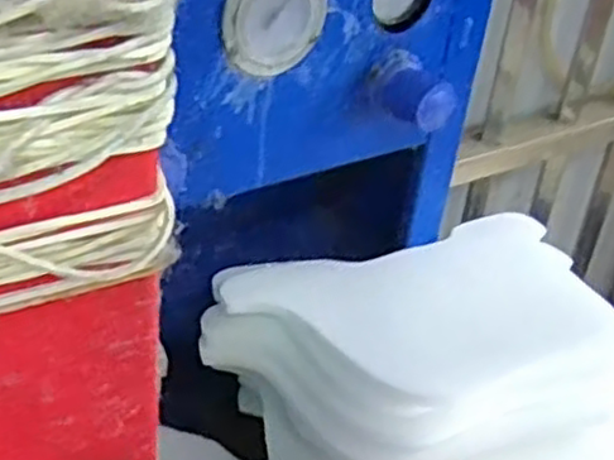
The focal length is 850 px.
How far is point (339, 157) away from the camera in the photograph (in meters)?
0.47

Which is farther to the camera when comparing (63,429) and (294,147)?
(294,147)

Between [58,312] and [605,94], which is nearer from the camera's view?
[58,312]

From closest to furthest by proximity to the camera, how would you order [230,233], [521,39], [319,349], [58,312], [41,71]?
1. [41,71]
2. [58,312]
3. [319,349]
4. [230,233]
5. [521,39]

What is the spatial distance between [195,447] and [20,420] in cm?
39.3

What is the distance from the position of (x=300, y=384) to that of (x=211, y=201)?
0.383ft

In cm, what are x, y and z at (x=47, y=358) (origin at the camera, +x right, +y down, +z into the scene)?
(-5.2, 2.6, 16.7)

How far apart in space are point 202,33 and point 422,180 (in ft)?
0.65

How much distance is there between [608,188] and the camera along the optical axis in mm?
945

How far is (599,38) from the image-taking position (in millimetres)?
821

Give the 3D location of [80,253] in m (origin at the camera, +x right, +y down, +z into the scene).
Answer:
(-0.042, 0.004, 0.156)

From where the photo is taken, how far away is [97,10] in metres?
0.13

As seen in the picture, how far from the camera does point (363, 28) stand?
439 mm

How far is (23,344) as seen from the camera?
0.531ft

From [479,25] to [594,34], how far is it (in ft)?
1.22

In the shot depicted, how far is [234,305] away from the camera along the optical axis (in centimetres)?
48.8

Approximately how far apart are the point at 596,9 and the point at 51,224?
0.74 meters

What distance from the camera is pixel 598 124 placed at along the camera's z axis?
87.2 cm

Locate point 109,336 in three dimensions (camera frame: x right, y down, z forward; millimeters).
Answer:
(-41, 22, 174)

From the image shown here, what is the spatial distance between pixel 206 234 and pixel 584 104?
44.0cm

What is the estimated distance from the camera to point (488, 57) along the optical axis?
0.76 metres

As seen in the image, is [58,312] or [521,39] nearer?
[58,312]

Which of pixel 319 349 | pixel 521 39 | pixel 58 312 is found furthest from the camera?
pixel 521 39
